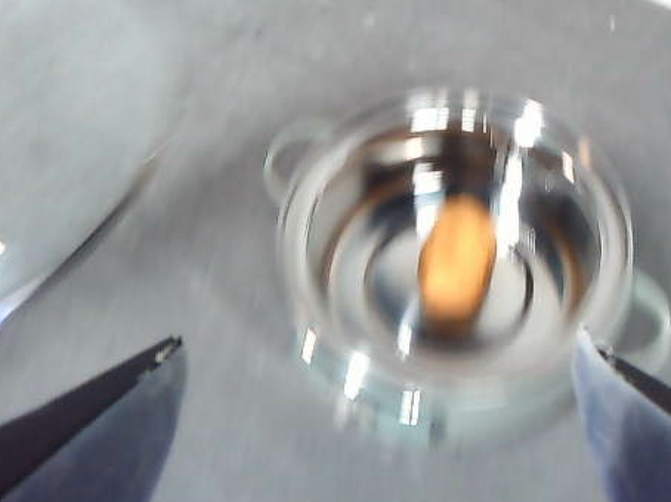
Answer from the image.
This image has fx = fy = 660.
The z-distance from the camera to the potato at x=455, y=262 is 47.6 centimeters.
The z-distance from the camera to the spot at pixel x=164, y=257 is 62.0 centimeters.
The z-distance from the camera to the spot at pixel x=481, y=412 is 41.5 centimeters.
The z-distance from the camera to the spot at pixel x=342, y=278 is 53.9 centimeters.
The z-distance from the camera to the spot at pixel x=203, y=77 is 71.5 centimeters.
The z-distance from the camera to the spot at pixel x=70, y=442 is 9.2 centimeters.
